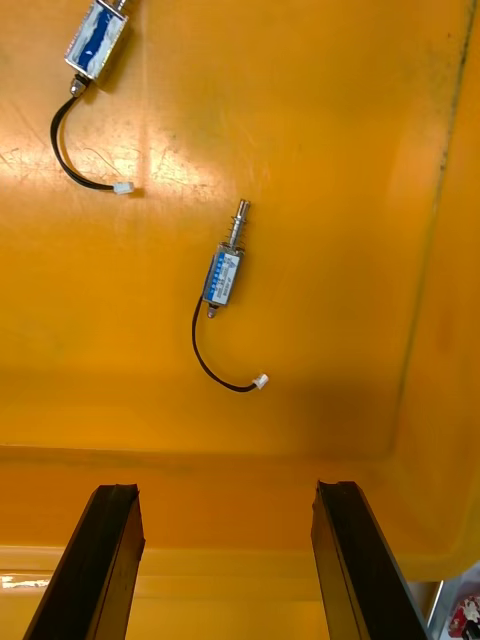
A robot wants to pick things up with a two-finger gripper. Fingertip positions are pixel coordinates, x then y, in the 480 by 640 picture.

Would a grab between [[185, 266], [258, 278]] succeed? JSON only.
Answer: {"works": true}

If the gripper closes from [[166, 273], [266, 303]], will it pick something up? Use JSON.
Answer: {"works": true}

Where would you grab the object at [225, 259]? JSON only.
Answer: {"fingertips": [[194, 240], [261, 261]]}

